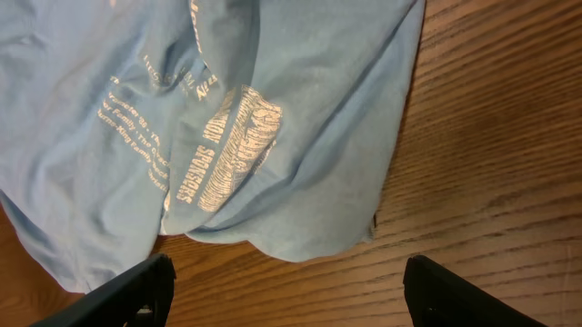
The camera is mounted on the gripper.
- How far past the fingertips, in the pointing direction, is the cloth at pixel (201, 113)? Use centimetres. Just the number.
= 11.9
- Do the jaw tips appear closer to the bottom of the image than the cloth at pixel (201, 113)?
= yes
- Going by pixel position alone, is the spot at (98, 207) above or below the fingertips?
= above
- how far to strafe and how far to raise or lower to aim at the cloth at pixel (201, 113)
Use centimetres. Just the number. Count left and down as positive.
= (5.8, -1.9)
